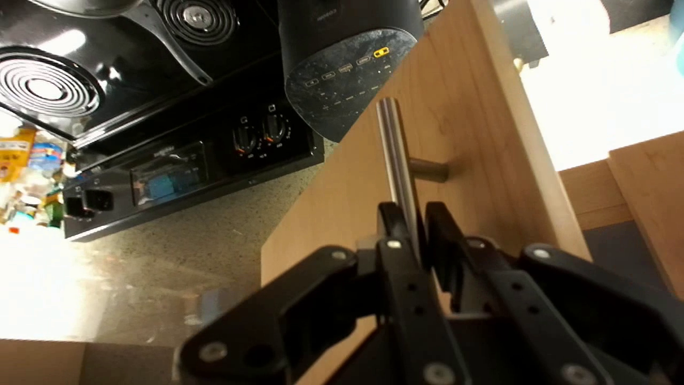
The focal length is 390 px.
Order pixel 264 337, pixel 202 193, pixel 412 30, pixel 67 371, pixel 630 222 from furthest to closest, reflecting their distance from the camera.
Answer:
1. pixel 67 371
2. pixel 202 193
3. pixel 412 30
4. pixel 630 222
5. pixel 264 337

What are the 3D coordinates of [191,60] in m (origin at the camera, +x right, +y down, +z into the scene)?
(-0.328, -0.286, 0.843)

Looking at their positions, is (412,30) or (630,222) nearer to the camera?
(630,222)

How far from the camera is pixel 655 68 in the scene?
648 mm

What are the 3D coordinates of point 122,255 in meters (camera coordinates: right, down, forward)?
(-0.642, 0.181, 1.134)

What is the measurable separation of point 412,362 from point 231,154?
0.844m

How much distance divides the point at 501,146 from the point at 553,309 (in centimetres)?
9.4

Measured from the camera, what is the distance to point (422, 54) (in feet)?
0.722

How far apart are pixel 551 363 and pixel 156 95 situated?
3.634 ft

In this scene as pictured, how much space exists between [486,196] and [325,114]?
597 mm

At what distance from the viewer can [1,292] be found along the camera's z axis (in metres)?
1.166

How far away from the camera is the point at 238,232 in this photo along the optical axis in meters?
0.963

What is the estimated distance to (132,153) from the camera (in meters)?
1.033

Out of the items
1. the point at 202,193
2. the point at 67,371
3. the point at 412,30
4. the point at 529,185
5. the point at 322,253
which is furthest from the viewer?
the point at 67,371

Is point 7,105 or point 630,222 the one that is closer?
point 630,222

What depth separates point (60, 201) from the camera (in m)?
1.219

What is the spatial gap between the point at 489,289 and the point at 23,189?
1.460 meters

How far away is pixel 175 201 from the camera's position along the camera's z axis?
36.28 inches

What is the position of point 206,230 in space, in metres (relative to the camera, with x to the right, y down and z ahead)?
(-0.354, 0.096, 1.006)

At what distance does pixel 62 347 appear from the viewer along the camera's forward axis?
1141 millimetres

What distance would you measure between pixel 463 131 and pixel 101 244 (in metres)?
1.273

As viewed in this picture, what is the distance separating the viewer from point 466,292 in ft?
0.388

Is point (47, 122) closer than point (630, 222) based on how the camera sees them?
No
